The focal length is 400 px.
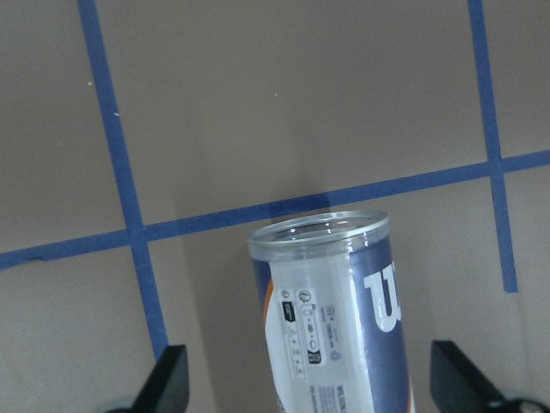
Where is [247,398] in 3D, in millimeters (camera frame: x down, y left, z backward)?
(123, 18, -257)

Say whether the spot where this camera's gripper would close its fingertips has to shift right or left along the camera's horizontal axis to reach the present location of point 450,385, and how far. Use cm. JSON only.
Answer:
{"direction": "right", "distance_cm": 4.4}

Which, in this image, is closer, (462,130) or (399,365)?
(399,365)

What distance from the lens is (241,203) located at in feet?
0.812

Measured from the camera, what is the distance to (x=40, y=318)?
9.39 inches

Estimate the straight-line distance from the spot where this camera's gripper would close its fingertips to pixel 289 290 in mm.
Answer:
34

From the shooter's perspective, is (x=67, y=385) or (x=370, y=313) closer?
(x=370, y=313)

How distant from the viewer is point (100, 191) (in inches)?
9.33

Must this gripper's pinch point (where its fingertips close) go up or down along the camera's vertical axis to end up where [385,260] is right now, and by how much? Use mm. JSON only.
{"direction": "up", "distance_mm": 32}

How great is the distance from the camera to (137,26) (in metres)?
0.233

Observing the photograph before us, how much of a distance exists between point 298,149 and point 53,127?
0.475 feet

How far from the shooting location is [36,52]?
228 mm

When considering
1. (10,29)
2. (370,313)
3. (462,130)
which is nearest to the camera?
(370,313)

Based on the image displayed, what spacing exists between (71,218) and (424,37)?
0.802 feet

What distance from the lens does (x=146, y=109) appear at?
0.777 ft

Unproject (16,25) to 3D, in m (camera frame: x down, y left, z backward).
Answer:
(-0.104, 0.148, -0.225)

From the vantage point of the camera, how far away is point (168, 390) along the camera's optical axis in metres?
0.120

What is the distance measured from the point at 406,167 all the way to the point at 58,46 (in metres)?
0.222

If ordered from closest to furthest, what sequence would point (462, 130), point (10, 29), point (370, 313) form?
point (370, 313)
point (10, 29)
point (462, 130)

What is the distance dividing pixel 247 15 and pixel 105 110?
0.334ft

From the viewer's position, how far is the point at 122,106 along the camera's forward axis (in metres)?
0.235

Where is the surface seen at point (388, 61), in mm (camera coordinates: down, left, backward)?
(-92, -71, -252)

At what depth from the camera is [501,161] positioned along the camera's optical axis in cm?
26.6

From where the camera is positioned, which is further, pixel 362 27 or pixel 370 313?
pixel 362 27

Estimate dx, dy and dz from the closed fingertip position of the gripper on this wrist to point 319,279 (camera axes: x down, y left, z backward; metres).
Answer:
(-0.025, -0.007, -0.022)

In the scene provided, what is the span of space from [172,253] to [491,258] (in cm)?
21.1

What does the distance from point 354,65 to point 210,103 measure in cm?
9.3
